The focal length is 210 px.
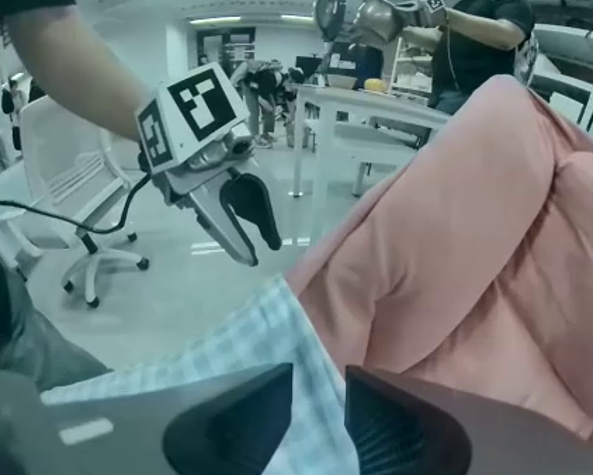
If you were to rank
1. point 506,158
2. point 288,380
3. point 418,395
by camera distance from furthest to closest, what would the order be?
point 506,158 → point 288,380 → point 418,395

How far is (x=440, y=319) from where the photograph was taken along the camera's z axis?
0.576 ft

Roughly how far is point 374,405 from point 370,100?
85.2 cm

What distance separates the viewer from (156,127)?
5.85 inches

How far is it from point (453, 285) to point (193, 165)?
0.26 m

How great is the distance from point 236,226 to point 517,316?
0.32 m

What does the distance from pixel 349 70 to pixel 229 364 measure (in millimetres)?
1103

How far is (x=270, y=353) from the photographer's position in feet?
0.48

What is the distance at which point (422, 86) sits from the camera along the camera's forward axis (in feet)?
7.42

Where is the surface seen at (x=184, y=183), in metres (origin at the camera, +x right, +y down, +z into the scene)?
(-0.100, -0.049, 0.182)

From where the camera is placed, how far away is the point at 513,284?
0.16m

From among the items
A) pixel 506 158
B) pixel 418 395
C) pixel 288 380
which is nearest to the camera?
pixel 418 395

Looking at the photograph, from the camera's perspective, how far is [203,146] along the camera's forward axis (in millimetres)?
176

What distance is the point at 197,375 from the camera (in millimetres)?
145

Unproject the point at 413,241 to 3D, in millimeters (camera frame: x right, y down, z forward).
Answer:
(98, 2, 161)

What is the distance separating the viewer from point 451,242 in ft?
0.51

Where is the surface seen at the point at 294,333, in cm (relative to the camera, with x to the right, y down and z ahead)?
(-0.3, 7.1, 14.7)

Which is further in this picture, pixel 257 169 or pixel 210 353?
pixel 257 169

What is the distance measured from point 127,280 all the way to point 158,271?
18.1cm

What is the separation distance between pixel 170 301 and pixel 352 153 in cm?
103.5

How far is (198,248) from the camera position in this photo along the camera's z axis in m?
1.19

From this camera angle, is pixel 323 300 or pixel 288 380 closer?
pixel 288 380
